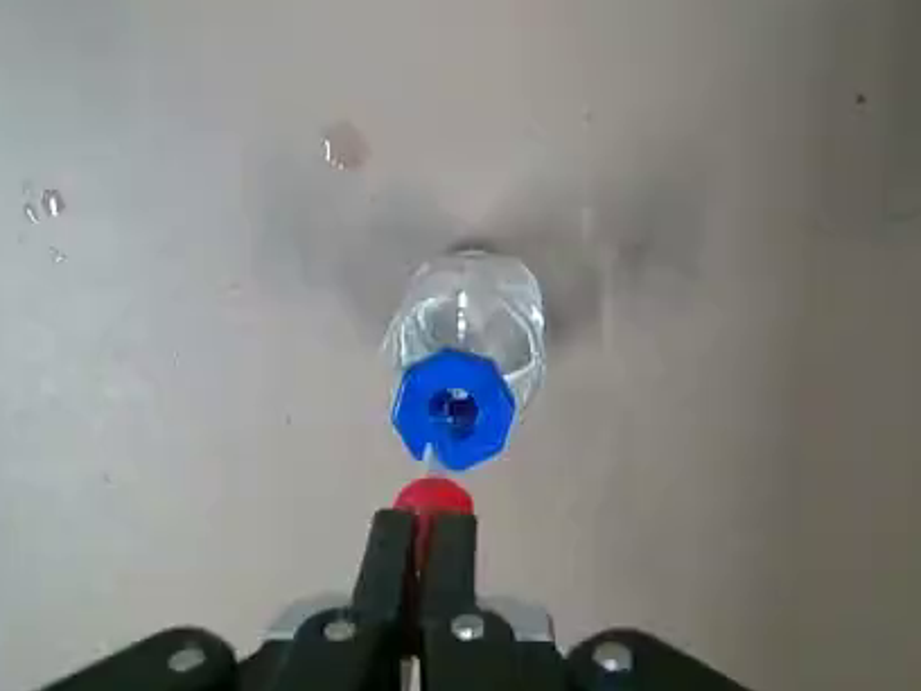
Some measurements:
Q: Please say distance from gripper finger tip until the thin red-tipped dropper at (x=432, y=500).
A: 0.009m
